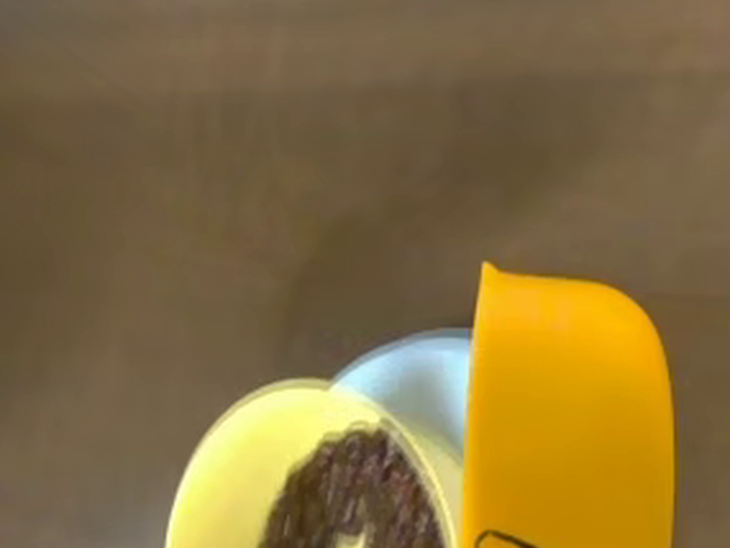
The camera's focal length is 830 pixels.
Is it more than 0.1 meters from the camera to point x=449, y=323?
Yes.
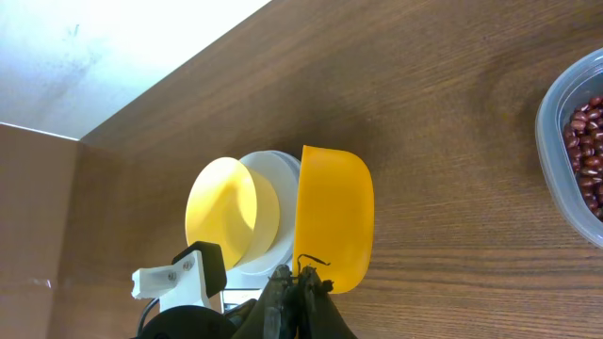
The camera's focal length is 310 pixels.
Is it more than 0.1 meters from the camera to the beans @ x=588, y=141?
Yes.
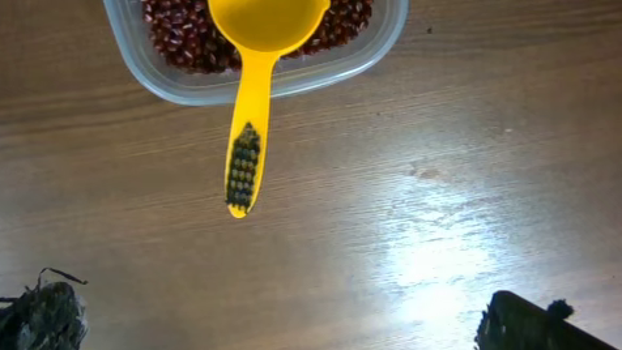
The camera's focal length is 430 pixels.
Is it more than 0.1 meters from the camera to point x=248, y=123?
Yes.
